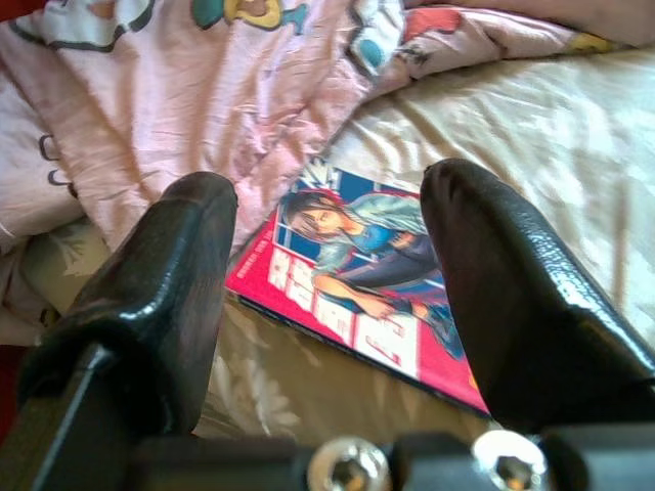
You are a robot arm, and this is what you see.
Comparing the comic book at pixel [368, 297] with the point at [69, 160], the nearer to the camera is the comic book at pixel [368, 297].
Relative to the camera, the point at [613, 401] sits at a depth of 0.06 m.
The point at [30, 228] lies at roughly 0.35 m from the camera.
The z-distance from the camera to the point at [617, 33] is 0.46 m.
Along the camera's viewing axis, the point at [388, 202] is 0.35 m out.
Measured point to point, the point at [69, 160] and the comic book at pixel [368, 297] are 0.29 m apart.
The point at [531, 208] sits 0.07 m from the camera.
